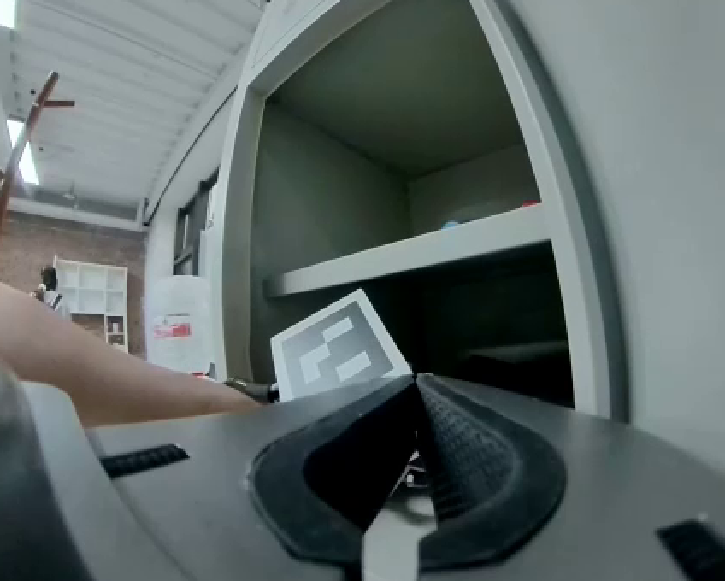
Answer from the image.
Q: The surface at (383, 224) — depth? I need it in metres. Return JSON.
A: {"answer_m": 0.468}
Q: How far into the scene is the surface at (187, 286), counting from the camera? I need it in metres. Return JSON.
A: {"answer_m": 1.163}
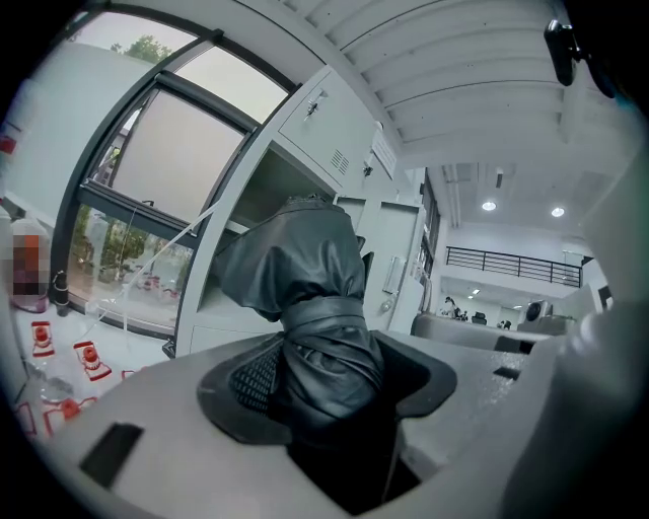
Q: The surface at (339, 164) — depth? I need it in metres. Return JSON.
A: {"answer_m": 0.448}
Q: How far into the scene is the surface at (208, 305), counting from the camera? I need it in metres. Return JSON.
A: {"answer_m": 0.298}
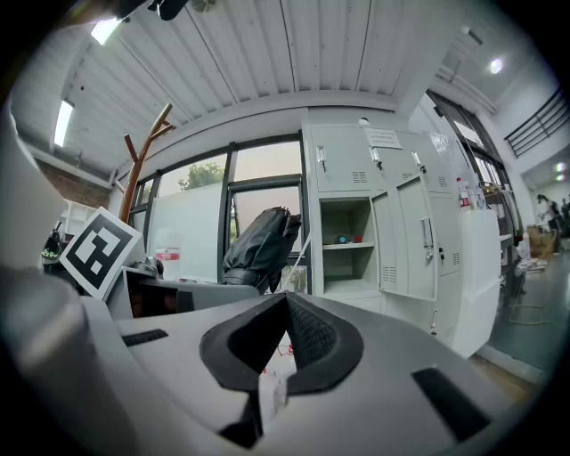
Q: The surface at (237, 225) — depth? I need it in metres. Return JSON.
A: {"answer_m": 1.508}
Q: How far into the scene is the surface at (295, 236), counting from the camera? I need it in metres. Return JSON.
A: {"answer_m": 0.196}
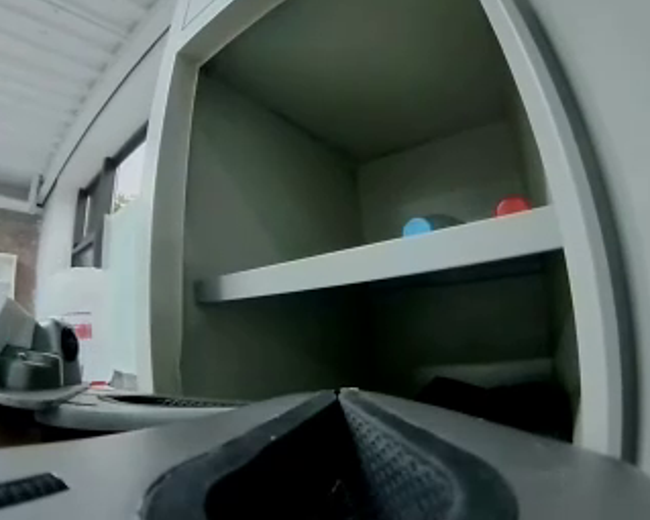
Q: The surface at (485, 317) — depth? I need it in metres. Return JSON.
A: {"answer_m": 0.442}
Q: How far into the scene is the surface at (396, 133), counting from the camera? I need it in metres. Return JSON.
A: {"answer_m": 0.470}
